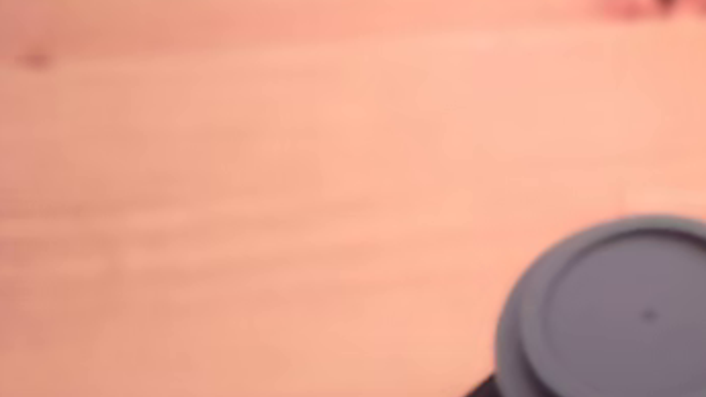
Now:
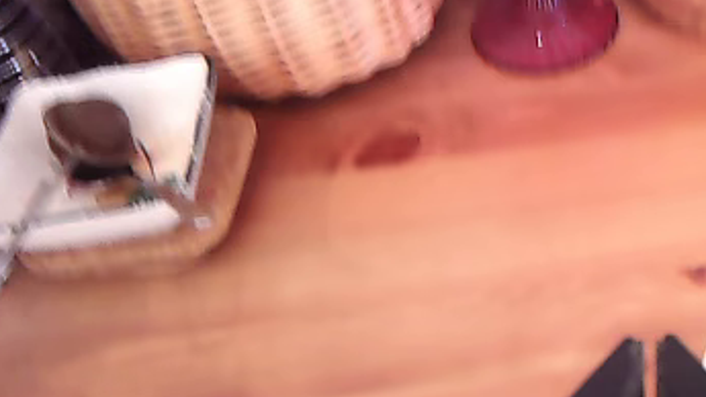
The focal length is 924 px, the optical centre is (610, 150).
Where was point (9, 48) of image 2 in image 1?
out of view
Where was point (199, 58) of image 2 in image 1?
out of view
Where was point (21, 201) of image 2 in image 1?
out of view
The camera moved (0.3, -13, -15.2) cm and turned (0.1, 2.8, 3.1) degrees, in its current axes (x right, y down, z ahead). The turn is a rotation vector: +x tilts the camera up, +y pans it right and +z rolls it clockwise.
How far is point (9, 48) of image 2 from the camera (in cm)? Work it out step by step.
Match in image 1: out of view, so can't triangulate
Estimated depth ≈ 51.2 cm
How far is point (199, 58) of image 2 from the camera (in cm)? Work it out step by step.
Match in image 1: out of view, so can't triangulate
Estimated depth ≈ 49.1 cm
